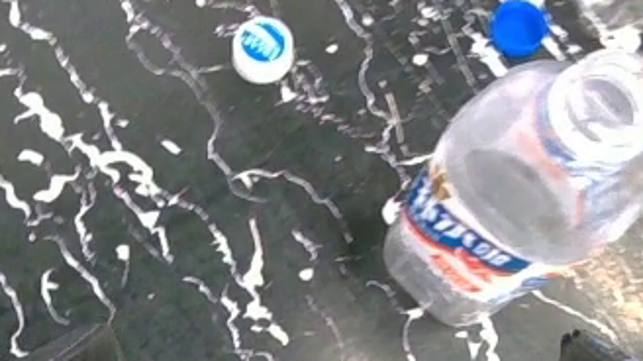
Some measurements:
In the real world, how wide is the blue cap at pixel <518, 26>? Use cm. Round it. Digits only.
3

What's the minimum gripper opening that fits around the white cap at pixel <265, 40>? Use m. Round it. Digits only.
0.03

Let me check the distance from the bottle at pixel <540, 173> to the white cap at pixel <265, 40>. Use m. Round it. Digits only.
0.21

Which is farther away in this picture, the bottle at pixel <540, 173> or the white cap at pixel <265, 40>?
white cap

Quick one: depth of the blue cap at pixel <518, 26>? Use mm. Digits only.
429

